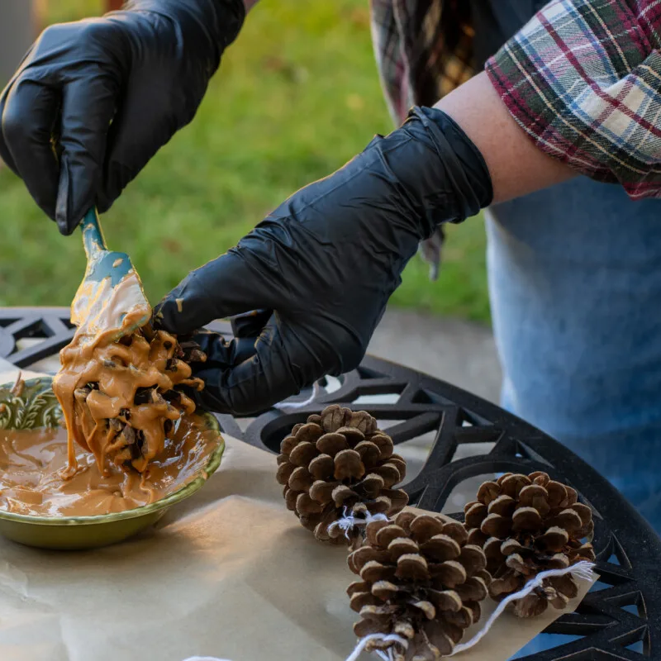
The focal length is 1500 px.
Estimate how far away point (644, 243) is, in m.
0.942
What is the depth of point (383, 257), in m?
0.797
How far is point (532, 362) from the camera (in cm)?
101.8
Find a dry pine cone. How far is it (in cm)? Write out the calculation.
Location: (530, 537)
Opposite edges: (511, 473), (553, 606)
Size in the image = sqrt((553 - 511)^2 + (606 - 473)^2) = 139 px
True size: about 6.7 cm
Depth = focal length * true size / size in the image = 1500 * 6.7 / 139 = 72.3 cm
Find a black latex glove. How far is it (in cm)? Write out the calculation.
Location: (326, 266)
Opposite edges: (202, 393), (463, 135)
Size in the image = sqrt((463 - 202)^2 + (393 - 135)^2) = 367 px
True size: about 19.5 cm
Depth = focal length * true size / size in the image = 1500 * 19.5 / 367 = 79.7 cm
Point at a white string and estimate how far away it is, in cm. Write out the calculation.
Location: (525, 592)
Opposite edges: (449, 654), (586, 560)
Size in the image = sqrt((586 - 449)^2 + (654 - 560)^2) = 166 px
True size: about 7.9 cm
Depth = focal length * true size / size in the image = 1500 * 7.9 / 166 = 71.4 cm
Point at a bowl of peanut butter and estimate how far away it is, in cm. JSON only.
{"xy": [76, 451], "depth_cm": 81.4}
